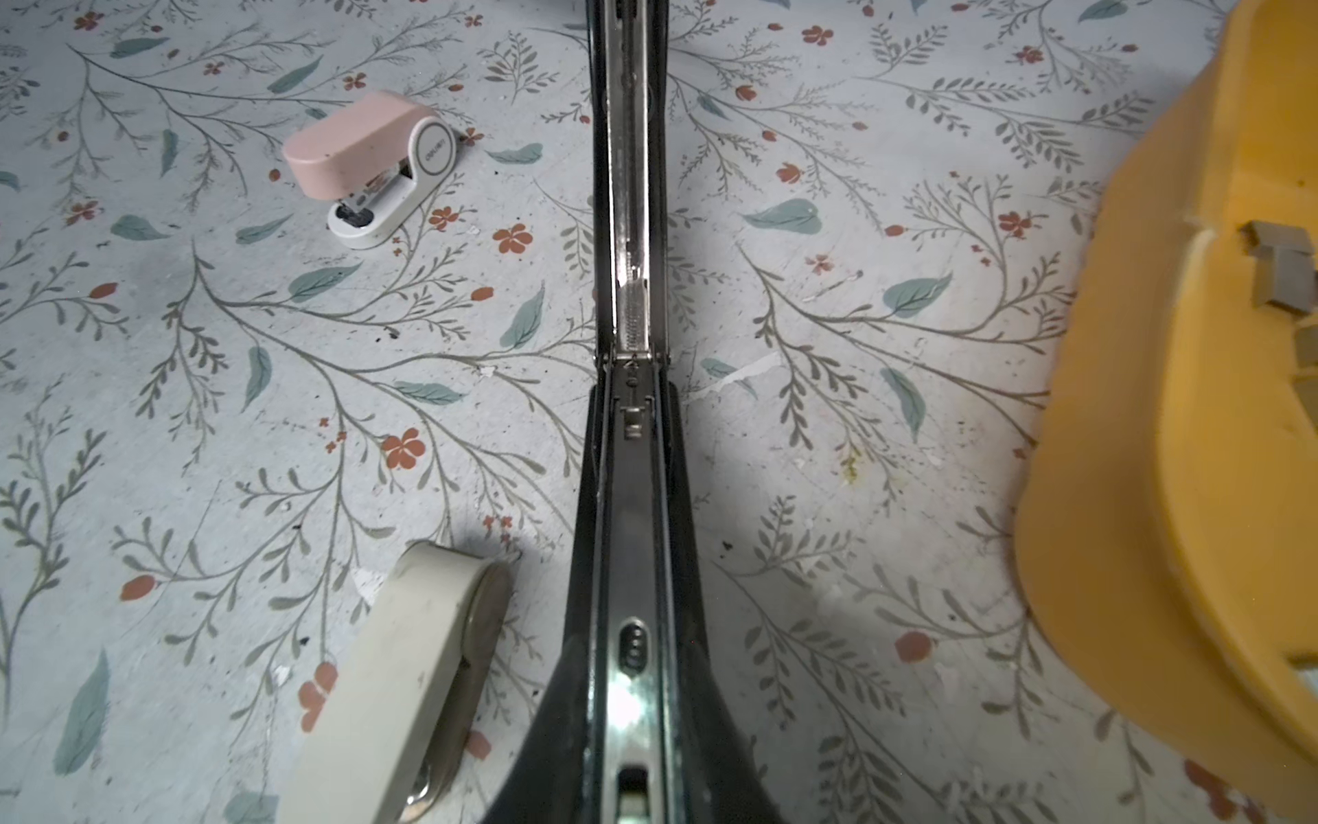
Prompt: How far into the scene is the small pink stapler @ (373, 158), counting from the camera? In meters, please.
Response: About 0.189 m from the camera.

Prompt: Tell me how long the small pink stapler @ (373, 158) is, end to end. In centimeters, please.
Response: 5.9 cm.

